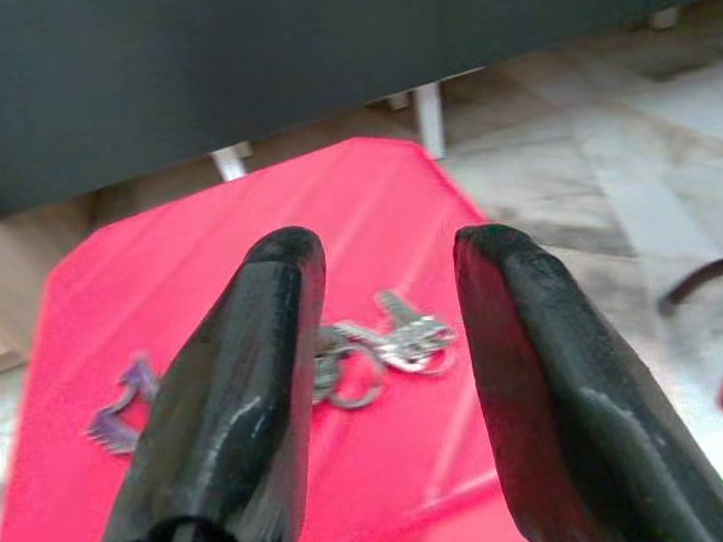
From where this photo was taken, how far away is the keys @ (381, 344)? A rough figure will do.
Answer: about 22 centimetres
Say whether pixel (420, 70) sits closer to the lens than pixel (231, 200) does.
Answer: nope
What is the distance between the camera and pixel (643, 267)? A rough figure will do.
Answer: about 79 centimetres
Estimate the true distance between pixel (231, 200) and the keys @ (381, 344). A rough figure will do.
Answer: about 18 centimetres
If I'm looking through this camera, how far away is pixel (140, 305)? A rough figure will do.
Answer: about 30 centimetres
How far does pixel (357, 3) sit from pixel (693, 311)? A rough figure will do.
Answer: about 67 centimetres
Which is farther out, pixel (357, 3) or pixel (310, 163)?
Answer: pixel (357, 3)
